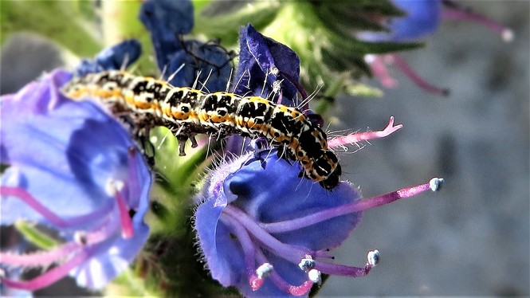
**camera to the purple flower petal located at x=266, y=66 distance pls
I need it in centimeters. Tell me briefly.**
I'd say 8.2 cm.

